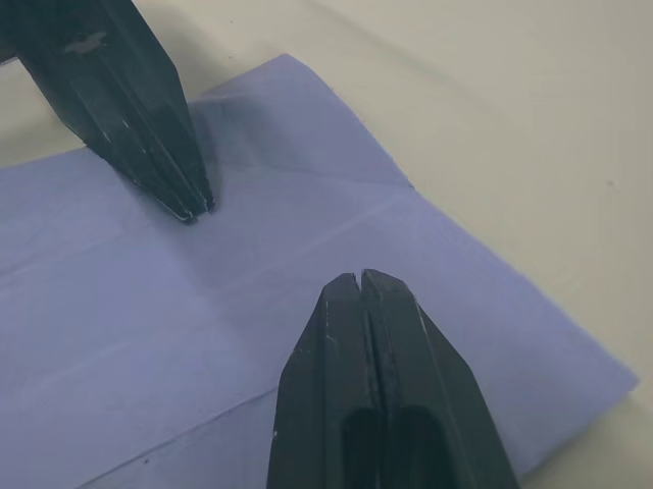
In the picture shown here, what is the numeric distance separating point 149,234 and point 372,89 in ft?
0.307

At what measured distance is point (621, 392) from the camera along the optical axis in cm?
7.9

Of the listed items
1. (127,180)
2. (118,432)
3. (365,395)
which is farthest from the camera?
(127,180)

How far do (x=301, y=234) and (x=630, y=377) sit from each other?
3.17 inches

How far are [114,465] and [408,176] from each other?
103mm

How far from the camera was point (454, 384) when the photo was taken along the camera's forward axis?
0.201 feet

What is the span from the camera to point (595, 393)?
80 millimetres

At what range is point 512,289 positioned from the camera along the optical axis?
98 millimetres

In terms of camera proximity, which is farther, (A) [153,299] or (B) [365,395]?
(A) [153,299]

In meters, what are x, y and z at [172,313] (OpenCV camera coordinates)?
(-0.037, 0.017, 0.097)

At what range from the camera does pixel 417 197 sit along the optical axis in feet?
0.378

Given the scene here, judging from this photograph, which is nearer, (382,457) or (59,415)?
(382,457)

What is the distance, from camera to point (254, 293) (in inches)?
3.88

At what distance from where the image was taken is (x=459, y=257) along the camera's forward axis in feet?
0.345

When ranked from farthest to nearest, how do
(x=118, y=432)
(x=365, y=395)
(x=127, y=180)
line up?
(x=127, y=180) → (x=118, y=432) → (x=365, y=395)

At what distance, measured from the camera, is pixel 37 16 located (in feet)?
0.325

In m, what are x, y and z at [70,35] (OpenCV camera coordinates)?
(-0.065, -0.053, 0.101)

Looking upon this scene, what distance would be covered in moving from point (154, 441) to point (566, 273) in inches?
4.03

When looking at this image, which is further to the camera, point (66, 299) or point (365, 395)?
point (66, 299)

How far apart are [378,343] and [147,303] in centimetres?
6.2

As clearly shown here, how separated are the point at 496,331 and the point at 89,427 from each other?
0.294ft

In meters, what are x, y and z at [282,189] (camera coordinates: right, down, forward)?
(-0.013, -0.015, 0.118)

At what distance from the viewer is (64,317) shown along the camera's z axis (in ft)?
0.317
